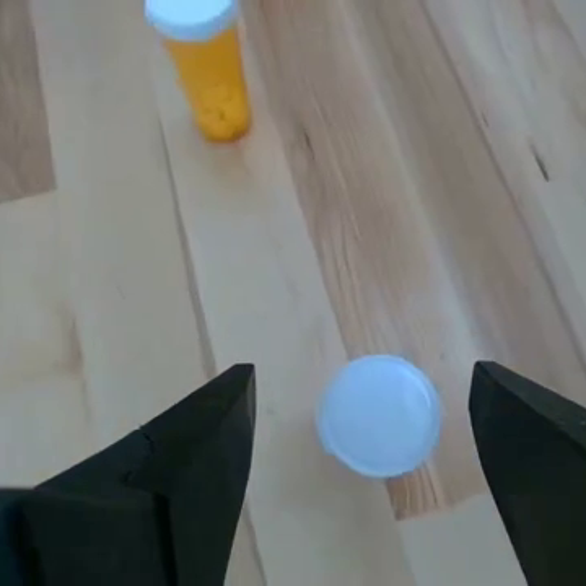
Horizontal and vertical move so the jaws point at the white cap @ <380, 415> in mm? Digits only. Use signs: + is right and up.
[+3, -8]
